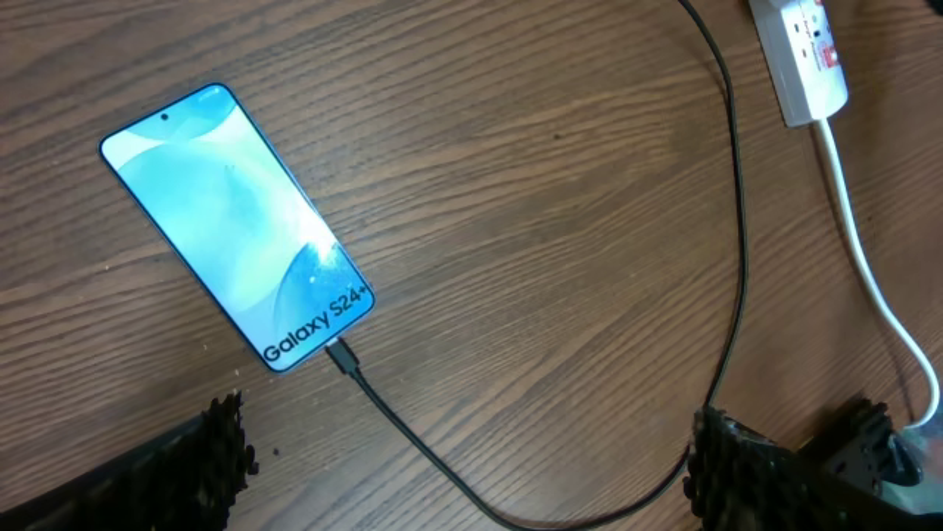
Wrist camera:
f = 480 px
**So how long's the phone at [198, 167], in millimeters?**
158 mm.

